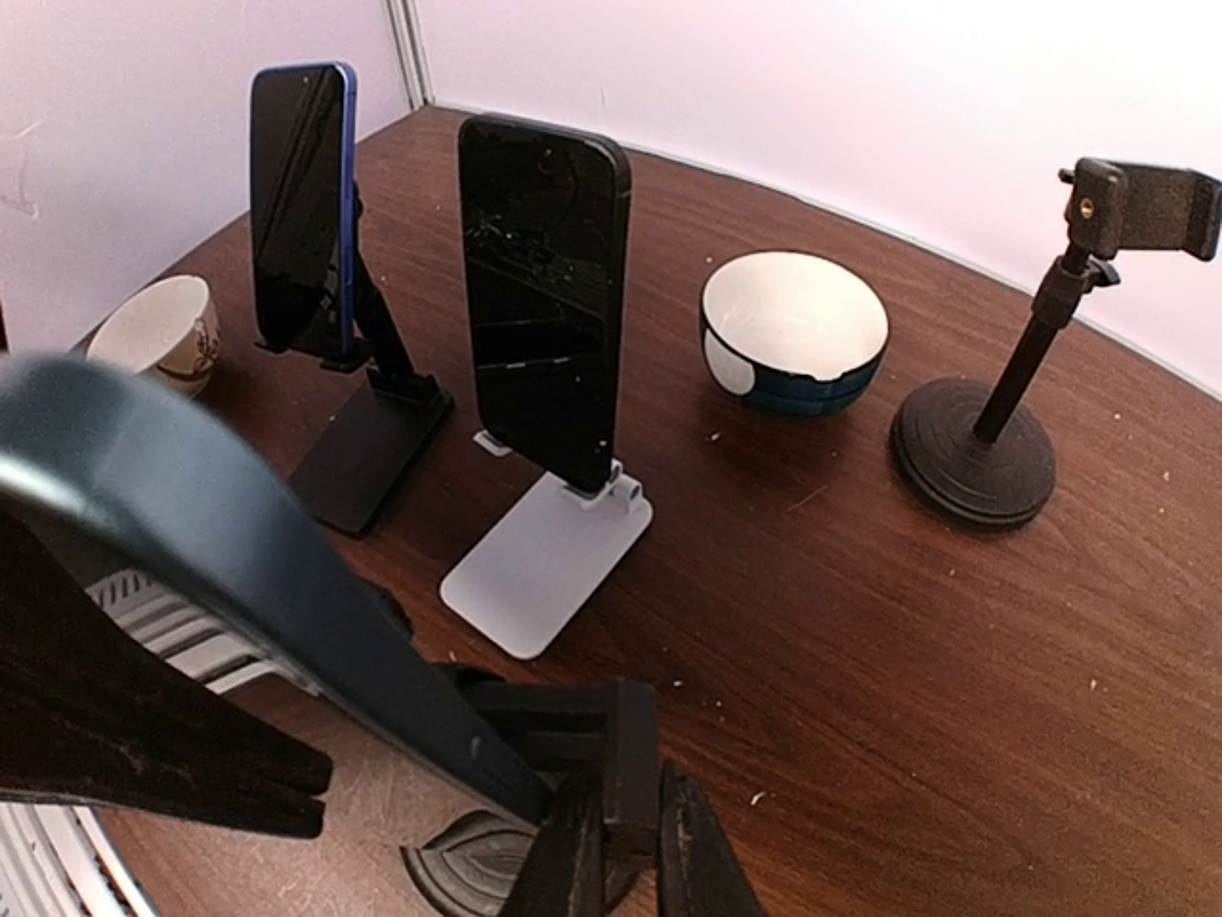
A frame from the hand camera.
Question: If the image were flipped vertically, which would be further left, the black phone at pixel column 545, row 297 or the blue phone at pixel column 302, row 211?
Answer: the blue phone

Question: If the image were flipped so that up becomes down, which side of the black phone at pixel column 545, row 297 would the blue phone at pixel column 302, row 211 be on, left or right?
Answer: left

